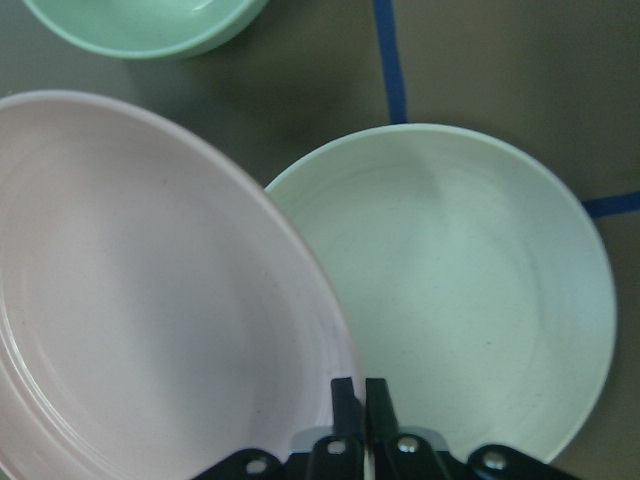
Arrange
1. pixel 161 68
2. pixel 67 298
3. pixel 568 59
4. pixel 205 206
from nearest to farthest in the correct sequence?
pixel 205 206
pixel 67 298
pixel 568 59
pixel 161 68

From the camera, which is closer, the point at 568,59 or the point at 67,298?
the point at 67,298

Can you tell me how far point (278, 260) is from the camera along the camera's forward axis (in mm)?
157

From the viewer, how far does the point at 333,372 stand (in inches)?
6.54

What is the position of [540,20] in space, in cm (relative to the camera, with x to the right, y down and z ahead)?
(11.0, -11.1, 23.3)

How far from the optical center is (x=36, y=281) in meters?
0.193

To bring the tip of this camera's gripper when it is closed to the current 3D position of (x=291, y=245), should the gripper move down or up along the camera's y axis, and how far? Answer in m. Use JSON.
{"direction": "up", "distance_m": 0.056}

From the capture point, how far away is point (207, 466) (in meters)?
0.192

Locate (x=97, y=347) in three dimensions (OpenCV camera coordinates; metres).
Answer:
(-0.095, 0.044, 0.195)

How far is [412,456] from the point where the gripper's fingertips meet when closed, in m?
0.053

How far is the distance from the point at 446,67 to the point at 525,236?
98 mm

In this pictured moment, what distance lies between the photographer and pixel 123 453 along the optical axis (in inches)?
7.88

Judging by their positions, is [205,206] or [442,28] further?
[442,28]

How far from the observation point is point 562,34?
0.763ft

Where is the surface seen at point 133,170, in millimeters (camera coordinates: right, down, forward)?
(-65, -25, 161)

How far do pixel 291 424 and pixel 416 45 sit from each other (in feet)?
0.636

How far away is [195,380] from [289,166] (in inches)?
4.93

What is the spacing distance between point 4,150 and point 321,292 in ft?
0.388

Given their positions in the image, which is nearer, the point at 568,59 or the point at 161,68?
the point at 568,59

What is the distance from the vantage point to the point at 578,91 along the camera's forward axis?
0.236 m

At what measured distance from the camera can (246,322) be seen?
17.6 cm

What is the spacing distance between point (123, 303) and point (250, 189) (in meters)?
0.083

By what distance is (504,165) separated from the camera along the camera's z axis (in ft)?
0.770

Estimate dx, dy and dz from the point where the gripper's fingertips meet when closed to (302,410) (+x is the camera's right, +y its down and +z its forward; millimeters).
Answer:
(-20, 6, 15)

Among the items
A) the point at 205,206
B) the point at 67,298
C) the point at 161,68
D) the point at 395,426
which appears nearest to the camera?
the point at 395,426

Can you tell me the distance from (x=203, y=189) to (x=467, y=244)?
0.494 feet

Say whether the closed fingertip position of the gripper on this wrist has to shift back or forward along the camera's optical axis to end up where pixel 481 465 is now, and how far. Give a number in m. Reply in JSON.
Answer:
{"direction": "back", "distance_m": 0.057}
